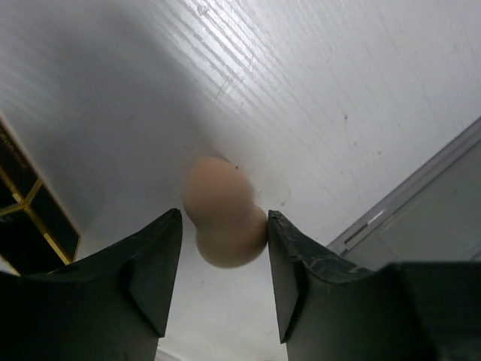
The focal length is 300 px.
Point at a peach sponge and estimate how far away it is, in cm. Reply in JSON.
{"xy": [219, 195], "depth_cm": 13.4}
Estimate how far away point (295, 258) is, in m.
0.08
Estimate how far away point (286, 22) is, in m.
0.13
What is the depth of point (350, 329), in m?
0.05
